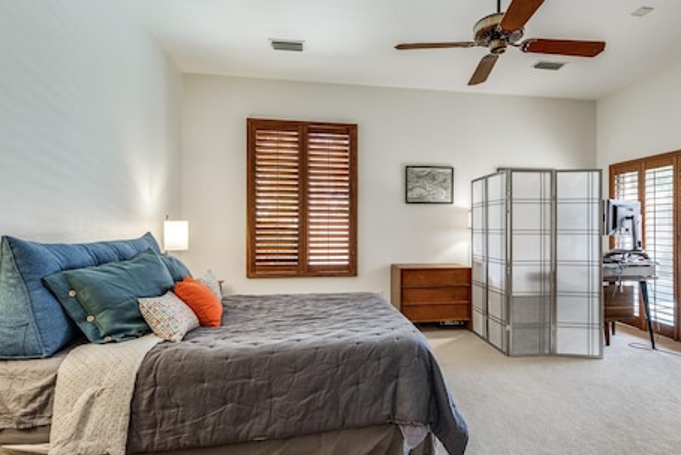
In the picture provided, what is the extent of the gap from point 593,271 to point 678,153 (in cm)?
169

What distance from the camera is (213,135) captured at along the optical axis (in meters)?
4.84

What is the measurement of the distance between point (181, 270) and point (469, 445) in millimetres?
2165

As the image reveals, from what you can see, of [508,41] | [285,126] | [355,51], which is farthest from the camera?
[285,126]

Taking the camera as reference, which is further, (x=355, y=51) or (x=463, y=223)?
(x=463, y=223)

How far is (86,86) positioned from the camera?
2.81 metres

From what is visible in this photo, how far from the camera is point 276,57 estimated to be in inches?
168

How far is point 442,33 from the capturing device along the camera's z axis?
3.57 m

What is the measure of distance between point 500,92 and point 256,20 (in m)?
3.11

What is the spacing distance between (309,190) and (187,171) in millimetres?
1350

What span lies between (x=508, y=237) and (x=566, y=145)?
2298 mm

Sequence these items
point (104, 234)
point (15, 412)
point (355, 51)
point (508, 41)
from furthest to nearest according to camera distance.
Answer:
point (355, 51) > point (104, 234) > point (508, 41) > point (15, 412)

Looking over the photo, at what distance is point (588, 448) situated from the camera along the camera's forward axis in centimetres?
211

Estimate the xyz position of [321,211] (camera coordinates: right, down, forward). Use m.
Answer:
(-0.20, -0.19, 4.89)

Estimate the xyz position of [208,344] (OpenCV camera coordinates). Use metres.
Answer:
(-0.59, 0.54, 1.98)

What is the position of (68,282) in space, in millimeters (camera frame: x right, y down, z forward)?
(-1193, 243, 1976)

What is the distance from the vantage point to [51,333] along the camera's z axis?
187 centimetres

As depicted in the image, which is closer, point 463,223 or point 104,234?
point 104,234

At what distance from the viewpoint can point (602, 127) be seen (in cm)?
512

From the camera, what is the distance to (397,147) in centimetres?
502

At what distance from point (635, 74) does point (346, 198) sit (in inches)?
141

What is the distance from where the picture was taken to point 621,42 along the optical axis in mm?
3567

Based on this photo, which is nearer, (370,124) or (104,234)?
(104,234)
